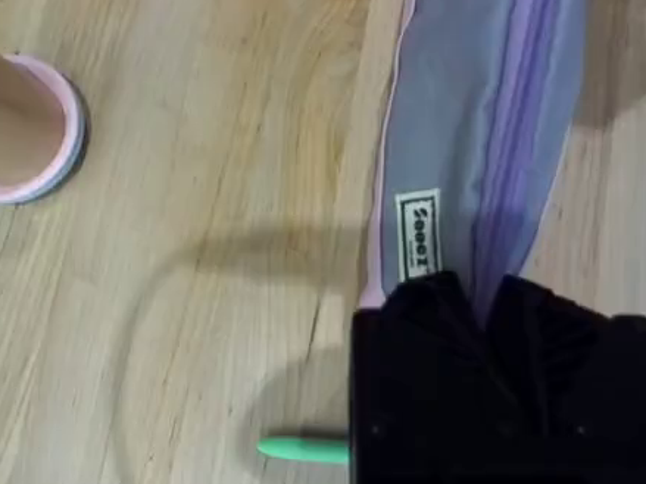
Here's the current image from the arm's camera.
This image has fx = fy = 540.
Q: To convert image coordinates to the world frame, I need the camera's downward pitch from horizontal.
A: ~80 deg.
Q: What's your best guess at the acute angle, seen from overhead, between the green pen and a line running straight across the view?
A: ~4 deg.
